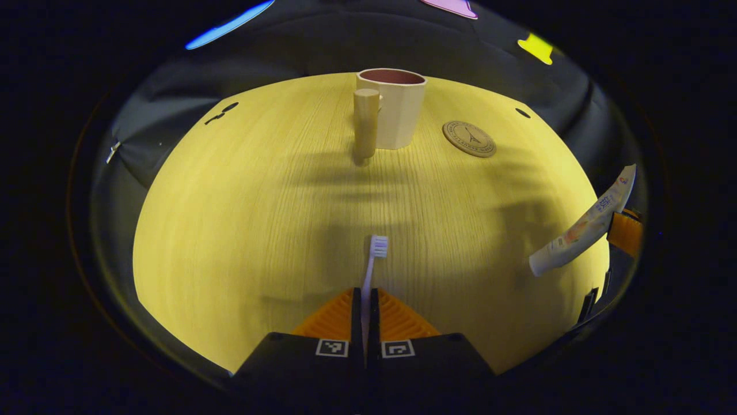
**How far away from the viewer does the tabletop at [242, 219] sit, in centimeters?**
17.4cm

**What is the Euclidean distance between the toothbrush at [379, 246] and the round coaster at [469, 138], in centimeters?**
22.7cm

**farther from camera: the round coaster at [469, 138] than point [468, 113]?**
Nope

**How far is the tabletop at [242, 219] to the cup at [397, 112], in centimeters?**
21.6cm

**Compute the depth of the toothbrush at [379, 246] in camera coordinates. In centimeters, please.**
15.9cm

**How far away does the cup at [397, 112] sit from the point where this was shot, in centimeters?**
16.6cm

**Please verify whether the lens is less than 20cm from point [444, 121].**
Nope

